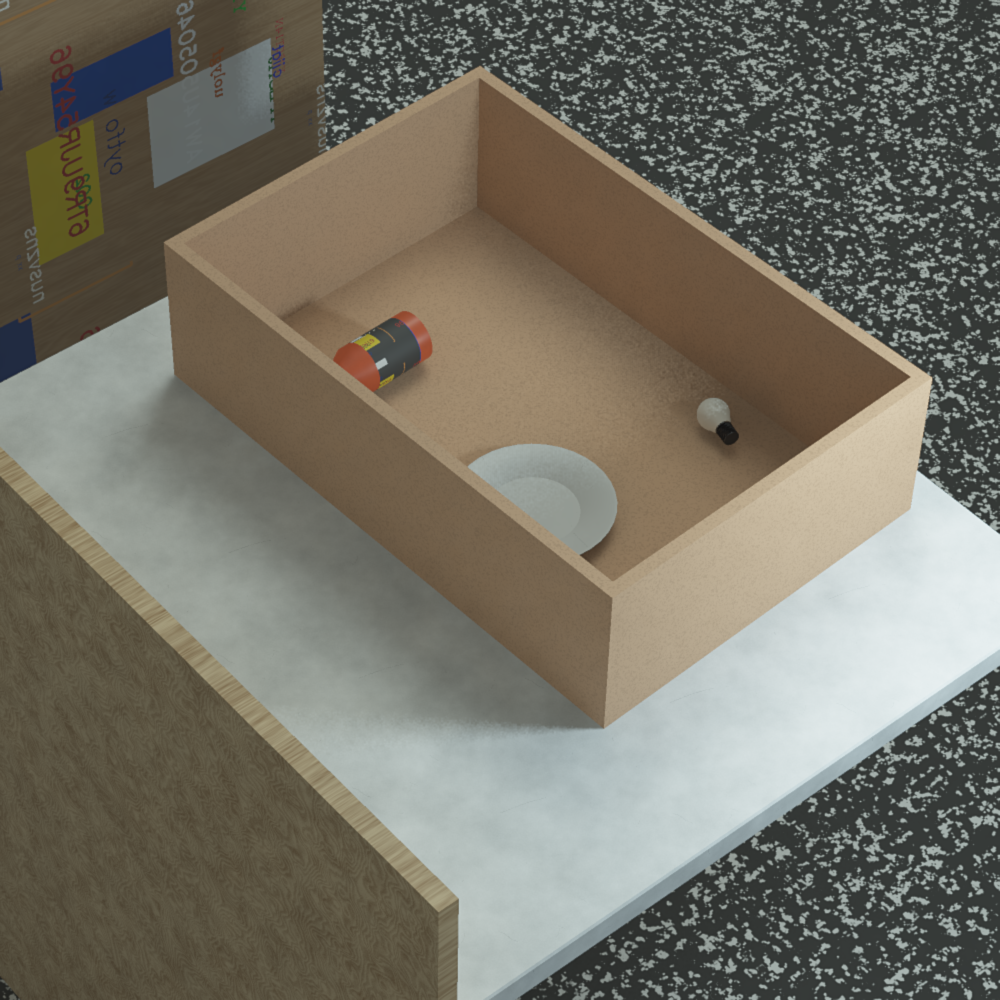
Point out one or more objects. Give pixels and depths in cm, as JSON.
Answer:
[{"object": "bulb", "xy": [717, 419], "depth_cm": 291.8}]

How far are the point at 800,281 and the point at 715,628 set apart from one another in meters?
1.534

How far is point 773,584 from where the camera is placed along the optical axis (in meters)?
2.764

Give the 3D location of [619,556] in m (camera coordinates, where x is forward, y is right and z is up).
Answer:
(2.826, 0.110, -0.052)

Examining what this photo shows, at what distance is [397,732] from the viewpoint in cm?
268.0

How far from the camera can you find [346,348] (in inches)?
115.72

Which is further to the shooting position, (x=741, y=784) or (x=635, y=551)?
(x=635, y=551)

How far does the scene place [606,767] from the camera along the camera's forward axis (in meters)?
2.657

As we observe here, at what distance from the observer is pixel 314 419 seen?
281.1 cm

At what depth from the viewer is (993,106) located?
4.465 metres

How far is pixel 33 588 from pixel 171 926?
1.177 feet

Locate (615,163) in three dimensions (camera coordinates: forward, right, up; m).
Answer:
(2.957, 0.111, 0.324)

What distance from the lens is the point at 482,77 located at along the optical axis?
3.045m

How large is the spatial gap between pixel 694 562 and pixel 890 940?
950 mm

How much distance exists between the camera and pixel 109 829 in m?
2.846

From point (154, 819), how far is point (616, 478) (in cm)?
54.1

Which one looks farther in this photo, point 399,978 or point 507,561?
point 507,561

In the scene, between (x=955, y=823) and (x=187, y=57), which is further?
(x=955, y=823)
